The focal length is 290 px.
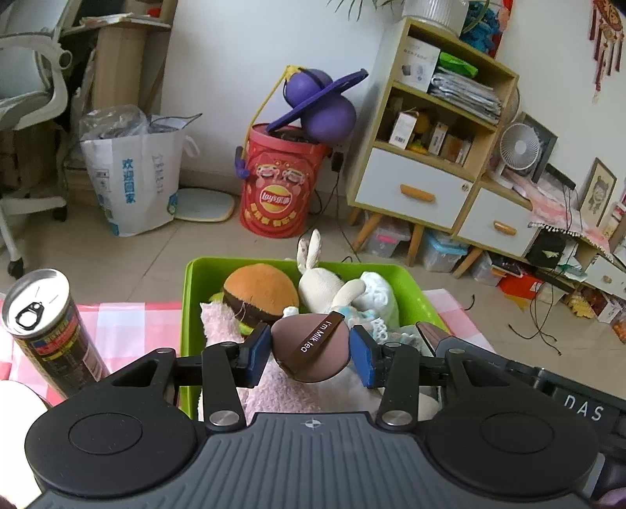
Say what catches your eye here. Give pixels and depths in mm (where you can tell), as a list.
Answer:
- pink fluffy towel (289, 391): 148 mm
- white rabbit plush (317, 282): 265 mm
- green bin (407, 282): 335 mm
- upright drink can (43, 325)
- banded brown puff (309, 348): 134 mm
- burger plush (260, 289): 244 mm

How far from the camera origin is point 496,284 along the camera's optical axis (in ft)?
3.631

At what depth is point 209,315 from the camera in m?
0.199

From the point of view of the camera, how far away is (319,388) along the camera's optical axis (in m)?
0.183

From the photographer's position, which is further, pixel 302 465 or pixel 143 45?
pixel 143 45

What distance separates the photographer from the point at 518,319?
97.2 centimetres

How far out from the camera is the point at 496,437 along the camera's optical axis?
4.6 cm

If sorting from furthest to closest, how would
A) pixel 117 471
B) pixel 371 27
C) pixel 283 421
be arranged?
pixel 371 27 > pixel 283 421 > pixel 117 471

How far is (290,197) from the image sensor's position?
36.06 inches

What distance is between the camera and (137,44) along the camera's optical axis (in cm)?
72.0

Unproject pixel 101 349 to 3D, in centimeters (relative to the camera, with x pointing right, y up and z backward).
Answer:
(-20.0, -8.1, -21.7)

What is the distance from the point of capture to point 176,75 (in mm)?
861

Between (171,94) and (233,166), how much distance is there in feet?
1.323

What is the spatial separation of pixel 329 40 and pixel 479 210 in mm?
769

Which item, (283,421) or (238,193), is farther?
(238,193)

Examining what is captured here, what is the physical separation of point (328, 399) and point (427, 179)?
31.70 inches

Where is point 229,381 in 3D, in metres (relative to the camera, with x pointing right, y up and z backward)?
(-0.024, -0.034, -0.078)

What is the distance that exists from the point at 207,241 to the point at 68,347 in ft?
2.679
